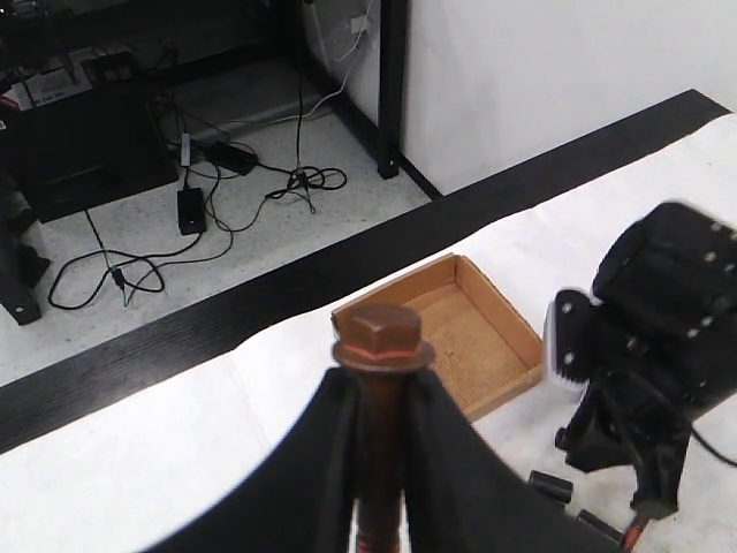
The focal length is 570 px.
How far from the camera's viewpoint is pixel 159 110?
2011 millimetres

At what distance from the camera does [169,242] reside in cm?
163.6

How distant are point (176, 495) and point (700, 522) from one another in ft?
1.42

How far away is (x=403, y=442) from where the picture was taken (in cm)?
11.0

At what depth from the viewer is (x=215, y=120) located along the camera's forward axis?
1977 mm

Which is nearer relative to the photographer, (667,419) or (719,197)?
(667,419)

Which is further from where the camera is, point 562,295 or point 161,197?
point 161,197

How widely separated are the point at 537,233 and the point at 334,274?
9.63 inches

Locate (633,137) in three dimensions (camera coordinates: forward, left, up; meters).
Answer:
(0.786, -0.362, 0.156)

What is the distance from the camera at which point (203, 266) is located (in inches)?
61.95

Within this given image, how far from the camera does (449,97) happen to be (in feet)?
4.60

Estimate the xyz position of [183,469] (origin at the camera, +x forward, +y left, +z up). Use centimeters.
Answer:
(50.1, 16.2, -19.0)

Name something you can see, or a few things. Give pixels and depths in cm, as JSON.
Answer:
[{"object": "copper-coloured bolt", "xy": [381, 338], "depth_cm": 10.4}]

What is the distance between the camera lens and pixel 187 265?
157.8 centimetres

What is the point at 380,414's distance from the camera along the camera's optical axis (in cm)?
10.6

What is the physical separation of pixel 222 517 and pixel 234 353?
0.53 metres

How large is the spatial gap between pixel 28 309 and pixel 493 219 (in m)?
1.27
